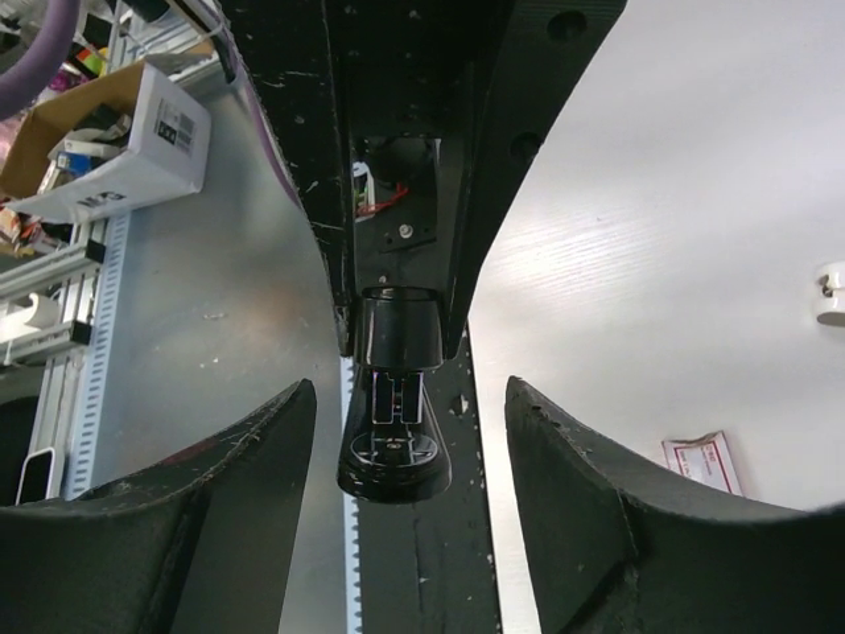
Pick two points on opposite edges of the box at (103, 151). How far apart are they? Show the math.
Physical size ≈ 16.0 cm
Edge pixels: (85, 84), (120, 210)
Apparent size = sqrt((120 - 85)^2 + (210 - 84)^2) = 131 px
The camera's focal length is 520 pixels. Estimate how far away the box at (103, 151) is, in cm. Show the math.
Distance = focal length * physical size / apparent size = 520 * 16.0 / 131 = 63.5 cm
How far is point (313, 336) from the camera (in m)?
0.526
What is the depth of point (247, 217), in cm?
61.9
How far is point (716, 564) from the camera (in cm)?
4.9
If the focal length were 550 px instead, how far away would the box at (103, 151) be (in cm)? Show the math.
Distance = focal length * physical size / apparent size = 550 * 16.0 / 131 = 67.2 cm
